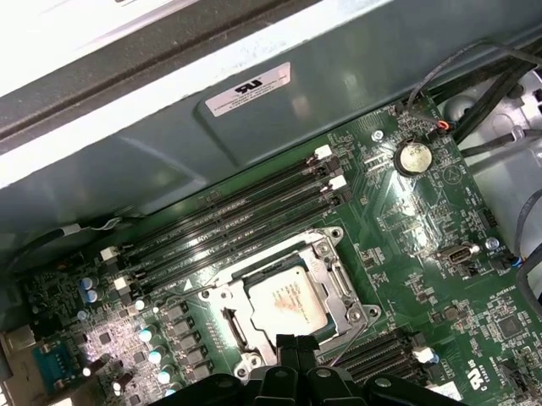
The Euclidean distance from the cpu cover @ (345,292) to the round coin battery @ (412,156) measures 9.7cm.
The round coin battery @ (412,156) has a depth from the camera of 21.2cm.
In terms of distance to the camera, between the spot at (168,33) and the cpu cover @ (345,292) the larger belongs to the cpu cover @ (345,292).
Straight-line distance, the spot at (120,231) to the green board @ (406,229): 18.9cm.
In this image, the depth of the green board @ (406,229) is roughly 21.7cm.
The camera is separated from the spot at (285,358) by 12.1cm.
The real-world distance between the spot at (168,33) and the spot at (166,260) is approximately 17.1cm.
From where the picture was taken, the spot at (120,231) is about 22.5cm away.
